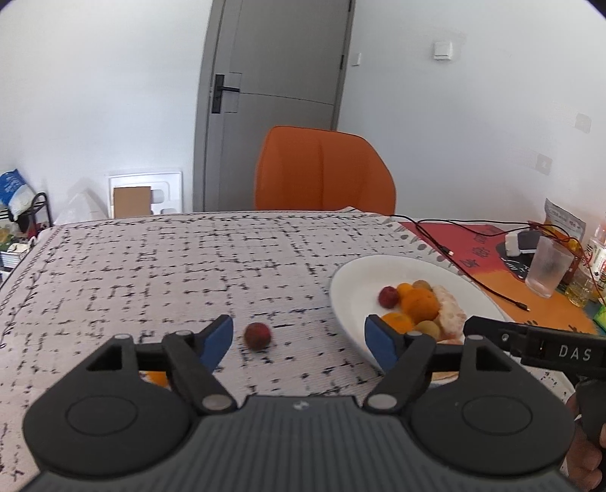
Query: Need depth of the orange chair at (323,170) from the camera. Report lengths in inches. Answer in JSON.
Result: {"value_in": 33.1}
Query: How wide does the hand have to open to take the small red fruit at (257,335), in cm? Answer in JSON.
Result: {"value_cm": 2.5}
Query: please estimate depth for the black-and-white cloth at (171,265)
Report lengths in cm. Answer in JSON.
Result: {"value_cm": 32.3}
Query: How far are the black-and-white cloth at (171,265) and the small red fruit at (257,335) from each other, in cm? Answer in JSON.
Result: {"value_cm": 16.5}
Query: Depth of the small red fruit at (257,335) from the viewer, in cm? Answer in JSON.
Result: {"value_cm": 22.8}
